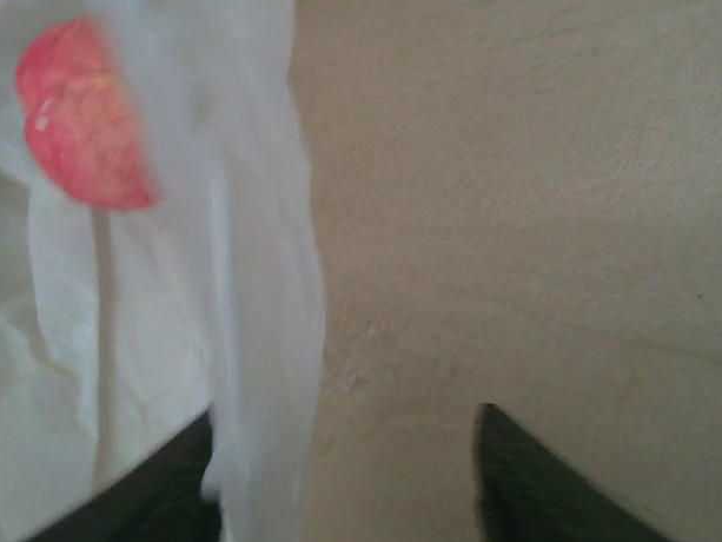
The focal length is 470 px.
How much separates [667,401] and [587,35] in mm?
88

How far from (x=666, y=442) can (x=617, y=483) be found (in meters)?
0.013

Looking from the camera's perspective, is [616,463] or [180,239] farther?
[180,239]

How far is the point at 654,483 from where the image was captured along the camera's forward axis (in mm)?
92

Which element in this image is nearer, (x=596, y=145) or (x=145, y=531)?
(x=145, y=531)

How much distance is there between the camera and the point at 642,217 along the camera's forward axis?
103 mm

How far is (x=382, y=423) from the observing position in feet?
0.397

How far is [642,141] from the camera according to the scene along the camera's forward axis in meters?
0.106

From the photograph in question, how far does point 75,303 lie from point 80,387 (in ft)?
0.113

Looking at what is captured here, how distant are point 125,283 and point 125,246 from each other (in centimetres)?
1.5

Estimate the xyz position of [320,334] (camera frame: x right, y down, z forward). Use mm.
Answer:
(-12, 18, 136)

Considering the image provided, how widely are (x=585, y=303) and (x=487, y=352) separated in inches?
0.98

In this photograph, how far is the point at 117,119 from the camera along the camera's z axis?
5.52 inches

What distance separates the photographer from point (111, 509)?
2.39 inches

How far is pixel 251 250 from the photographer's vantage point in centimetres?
15.6

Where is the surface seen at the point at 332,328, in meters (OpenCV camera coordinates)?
(-0.008, 0.016, 0.134)

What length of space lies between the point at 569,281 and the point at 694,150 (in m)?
0.038

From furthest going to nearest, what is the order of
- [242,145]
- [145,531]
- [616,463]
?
[242,145] → [616,463] → [145,531]

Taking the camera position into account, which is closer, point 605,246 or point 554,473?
point 554,473

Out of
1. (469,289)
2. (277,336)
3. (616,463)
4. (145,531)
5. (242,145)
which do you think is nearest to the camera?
(145,531)

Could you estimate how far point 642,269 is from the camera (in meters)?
0.101

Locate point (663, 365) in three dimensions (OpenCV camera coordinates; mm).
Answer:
(62, 19, 95)

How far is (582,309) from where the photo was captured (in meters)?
0.105
